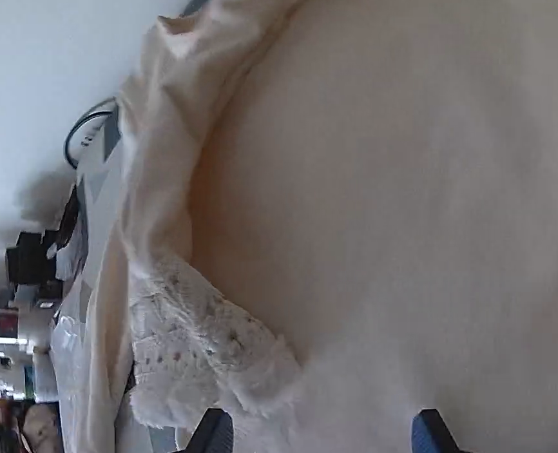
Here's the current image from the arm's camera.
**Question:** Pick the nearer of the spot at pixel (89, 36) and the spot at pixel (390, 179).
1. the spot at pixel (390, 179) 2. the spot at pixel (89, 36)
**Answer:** 1

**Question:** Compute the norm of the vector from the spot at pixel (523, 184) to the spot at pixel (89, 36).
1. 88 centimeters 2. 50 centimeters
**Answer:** 2

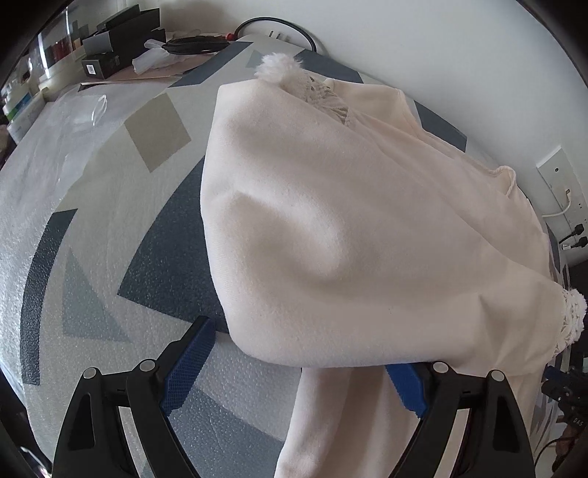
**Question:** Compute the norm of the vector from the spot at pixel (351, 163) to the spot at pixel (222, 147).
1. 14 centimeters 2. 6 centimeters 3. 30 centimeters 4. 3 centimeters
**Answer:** 2

